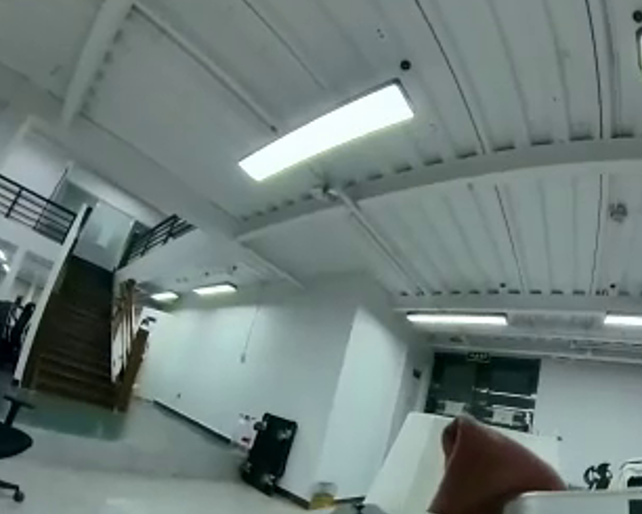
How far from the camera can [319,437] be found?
2953 mm

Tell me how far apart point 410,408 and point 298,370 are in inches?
73.82

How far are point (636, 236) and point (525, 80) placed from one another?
1.575m

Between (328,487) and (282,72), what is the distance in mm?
3741

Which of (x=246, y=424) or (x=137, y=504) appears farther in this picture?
(x=246, y=424)

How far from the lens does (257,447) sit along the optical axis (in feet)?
10.498

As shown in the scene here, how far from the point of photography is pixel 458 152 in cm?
205.2

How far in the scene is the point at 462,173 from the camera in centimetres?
200.2

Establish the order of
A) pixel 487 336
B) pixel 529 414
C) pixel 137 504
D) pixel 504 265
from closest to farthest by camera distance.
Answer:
1. pixel 137 504
2. pixel 504 265
3. pixel 529 414
4. pixel 487 336

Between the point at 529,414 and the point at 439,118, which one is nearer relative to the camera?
the point at 439,118

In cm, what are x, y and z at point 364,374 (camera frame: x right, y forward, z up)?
(50.1, 349.9, -136.4)

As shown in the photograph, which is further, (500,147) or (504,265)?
(504,265)

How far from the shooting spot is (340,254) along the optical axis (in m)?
3.643

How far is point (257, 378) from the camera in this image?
12.950 ft

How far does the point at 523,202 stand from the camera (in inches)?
85.58

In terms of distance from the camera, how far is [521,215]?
89.66 inches

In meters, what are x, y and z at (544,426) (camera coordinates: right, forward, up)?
(2.955, 3.117, -2.065)

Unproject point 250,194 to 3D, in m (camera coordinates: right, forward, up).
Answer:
(-0.673, 3.149, 0.618)

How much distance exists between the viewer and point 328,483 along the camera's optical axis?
2826 millimetres

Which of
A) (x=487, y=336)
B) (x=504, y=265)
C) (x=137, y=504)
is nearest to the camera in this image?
(x=137, y=504)

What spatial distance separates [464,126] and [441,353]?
3.703 metres

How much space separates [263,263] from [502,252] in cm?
266.1

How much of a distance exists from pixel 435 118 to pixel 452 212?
2.930ft
